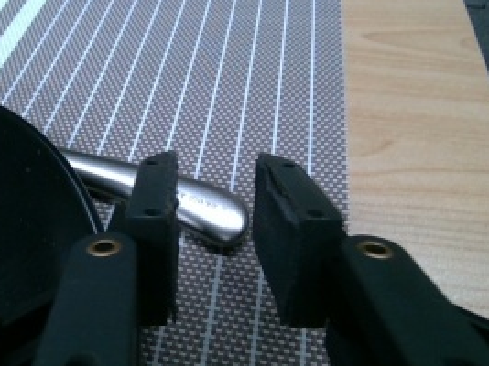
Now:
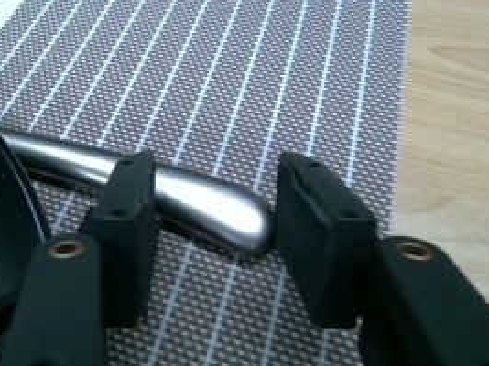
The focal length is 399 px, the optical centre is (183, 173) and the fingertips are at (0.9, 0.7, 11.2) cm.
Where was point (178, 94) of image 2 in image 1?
[161, 102]
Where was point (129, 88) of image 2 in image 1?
[121, 97]
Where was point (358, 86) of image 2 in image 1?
[308, 83]
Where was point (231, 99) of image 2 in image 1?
[206, 104]
